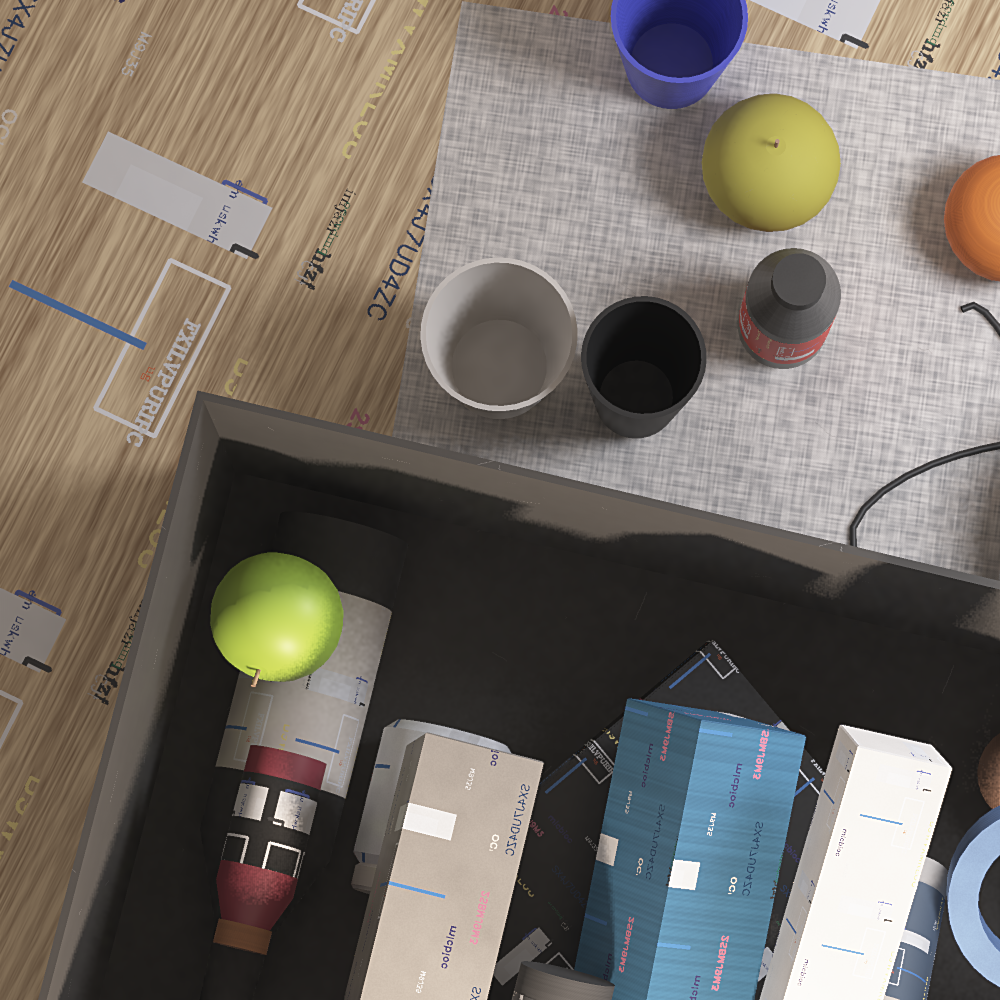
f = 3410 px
The bottle located at (x=265, y=845) has a depth from the camera of 1.85m.
The cup located at (x=677, y=45) has a depth from the camera of 2.05m.
The spot at (x=856, y=661) has a depth from the camera of 1.99m.
The spot at (x=188, y=850) has a depth from the camera of 1.97m.
The spot at (x=466, y=408) has a depth from the camera of 2.02m.
The spot at (x=237, y=502) has a depth from the camera of 2.01m.
Seen from the camera, the spot at (x=600, y=125) lies at a depth of 2.05m.
